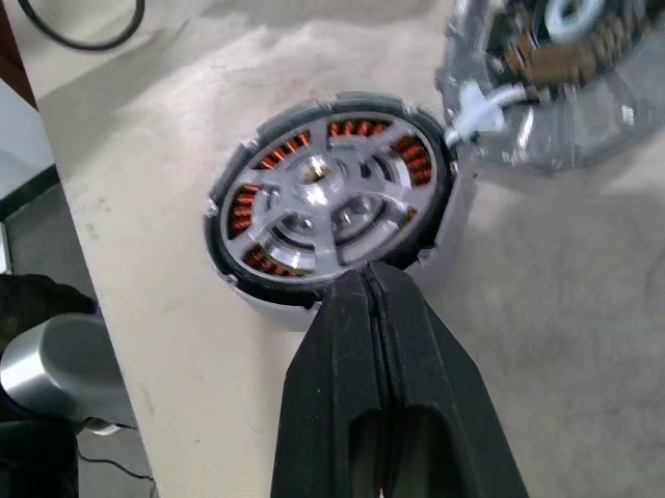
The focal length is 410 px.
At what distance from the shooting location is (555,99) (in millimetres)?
118

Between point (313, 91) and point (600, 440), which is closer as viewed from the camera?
point (600, 440)

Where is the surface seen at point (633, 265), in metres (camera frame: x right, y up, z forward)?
(0.090, -0.005, 0.119)

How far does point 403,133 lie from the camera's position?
0.140 meters

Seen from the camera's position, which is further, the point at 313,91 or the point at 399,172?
the point at 313,91

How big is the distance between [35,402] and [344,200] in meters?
0.321

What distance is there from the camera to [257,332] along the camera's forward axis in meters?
0.152

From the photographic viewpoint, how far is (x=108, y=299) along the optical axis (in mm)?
182

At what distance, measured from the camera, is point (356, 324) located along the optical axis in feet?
0.232

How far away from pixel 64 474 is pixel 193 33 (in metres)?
0.330

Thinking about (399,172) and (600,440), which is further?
(399,172)

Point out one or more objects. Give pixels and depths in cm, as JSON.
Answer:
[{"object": "motor housing", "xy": [281, 310], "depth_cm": 13.2}, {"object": "spoked rotor", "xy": [327, 201], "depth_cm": 13.3}]

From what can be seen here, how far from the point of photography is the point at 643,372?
0.107 metres

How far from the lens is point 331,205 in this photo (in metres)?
0.132

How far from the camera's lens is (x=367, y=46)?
212 mm

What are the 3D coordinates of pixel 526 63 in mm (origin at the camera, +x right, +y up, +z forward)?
(58, 55, 120)

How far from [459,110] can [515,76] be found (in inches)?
0.72

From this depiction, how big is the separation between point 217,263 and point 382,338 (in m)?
0.083
